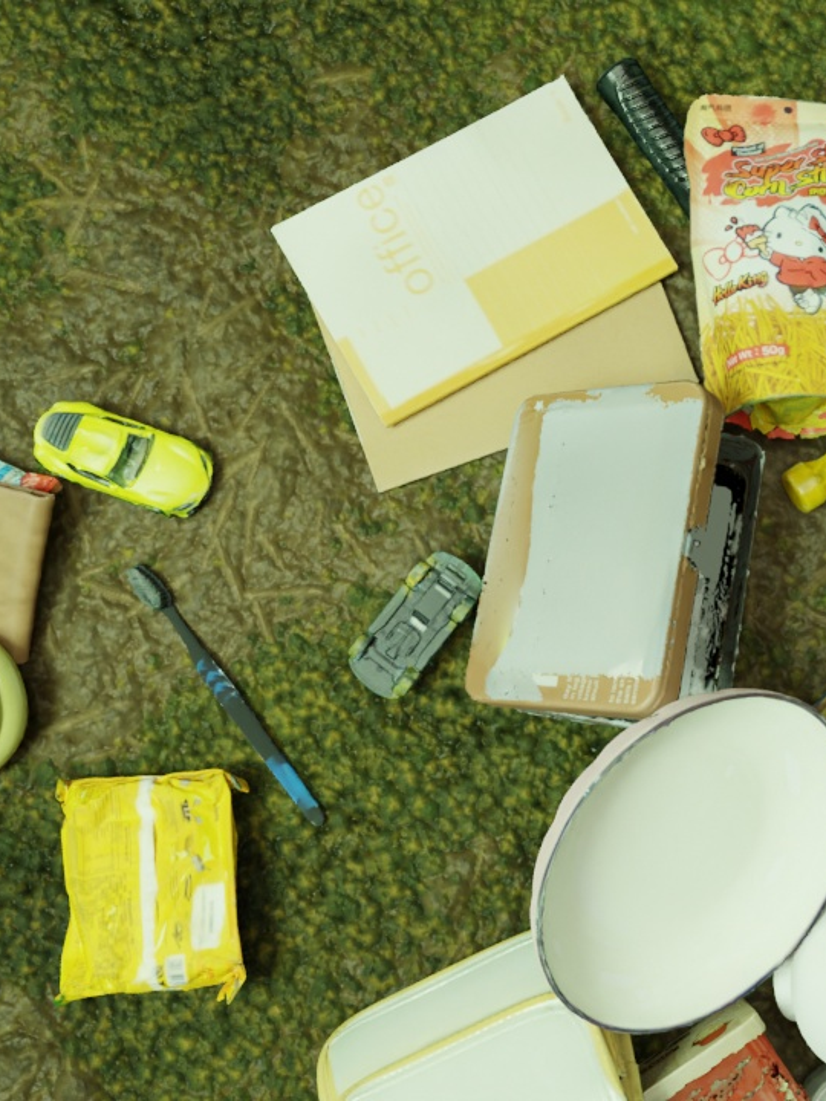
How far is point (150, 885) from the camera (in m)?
0.764
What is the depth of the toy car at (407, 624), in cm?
81.9
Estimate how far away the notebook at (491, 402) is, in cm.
86.3
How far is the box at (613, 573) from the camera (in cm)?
76.7
